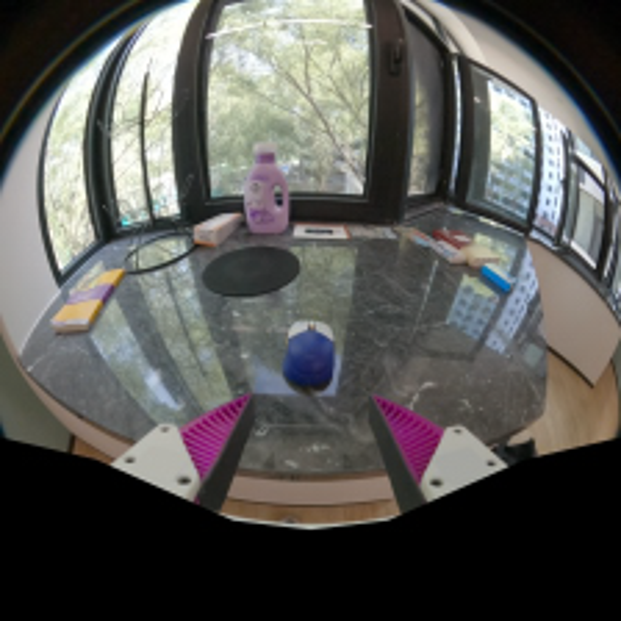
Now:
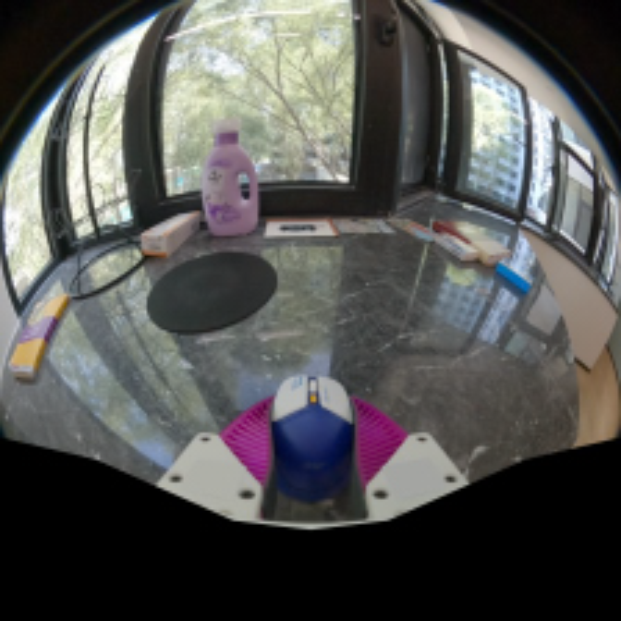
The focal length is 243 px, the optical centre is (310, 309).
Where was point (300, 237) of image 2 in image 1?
[320, 239]
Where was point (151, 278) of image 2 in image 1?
[202, 262]
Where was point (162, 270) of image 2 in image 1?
[211, 256]
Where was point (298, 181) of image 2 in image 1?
[321, 193]
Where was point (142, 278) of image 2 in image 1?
[194, 261]
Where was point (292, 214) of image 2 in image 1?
[315, 220]
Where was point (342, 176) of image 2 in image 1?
[361, 186]
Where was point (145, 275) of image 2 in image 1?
[197, 259]
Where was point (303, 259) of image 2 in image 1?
[322, 257]
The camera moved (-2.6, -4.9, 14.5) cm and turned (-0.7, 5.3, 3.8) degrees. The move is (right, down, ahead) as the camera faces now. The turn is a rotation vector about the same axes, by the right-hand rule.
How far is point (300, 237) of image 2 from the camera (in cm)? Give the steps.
Same point in image 1: (320, 239)
Lens distortion: small
With the camera's turn undone = (320, 239) rotated by (0.7, -5.3, -3.8) degrees = (293, 236)
Shift in x = 293 - 300 = -7 px, too small to triangulate
Depth by eye: about 50.2 cm
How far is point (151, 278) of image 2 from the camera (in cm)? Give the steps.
Same point in image 1: (202, 262)
Lens distortion: too large to triangulate
Depth by eye: about 37.3 cm
